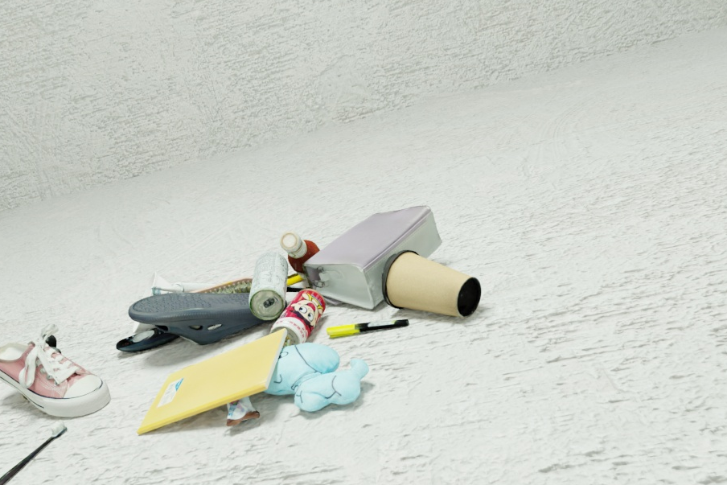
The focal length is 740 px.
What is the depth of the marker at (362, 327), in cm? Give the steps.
Edge pixels: (327, 333), (408, 321)
True span parallel to the image plane ≈ 12.4 cm
Apparent span = √((408 - 327)² + (333 - 321)²) = 82 px
Depth = focal length · true span / apparent span = 740 · 12.4 / 82 = 111.9 cm
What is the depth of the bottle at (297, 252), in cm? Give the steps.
Edge pixels: (283, 234), (317, 252)
True span parallel to the image plane ≈ 6.8 cm
Apparent span = √((317 - 283)² + (252 - 234)²) = 38 px
Depth = focal length · true span / apparent span = 740 · 6.8 / 38 = 132.4 cm
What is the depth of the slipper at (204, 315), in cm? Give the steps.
Edge pixels: (132, 320), (264, 321)
True span parallel to the image plane ≈ 21.8 cm
Apparent span = √((264 - 132)² + (321 - 320)²) = 132 px
Depth = focal length · true span / apparent span = 740 · 21.8 / 132 = 122.2 cm
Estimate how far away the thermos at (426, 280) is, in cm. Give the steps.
Edge pixels: (386, 273), (477, 308)
True span parallel to the image plane ≈ 14.4 cm
Apparent span = √((477 - 386)² + (308 - 273)²) = 97 px
Depth = focal length · true span / apparent span = 740 · 14.4 / 97 = 109.9 cm
